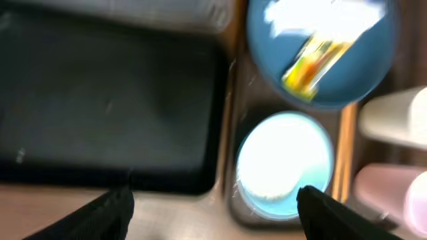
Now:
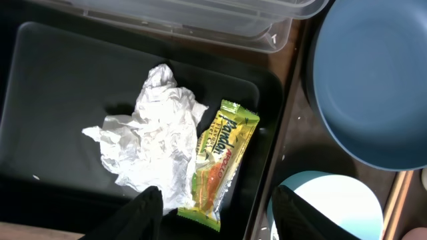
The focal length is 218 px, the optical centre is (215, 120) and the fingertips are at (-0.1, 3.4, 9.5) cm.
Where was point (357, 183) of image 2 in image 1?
[303, 123]
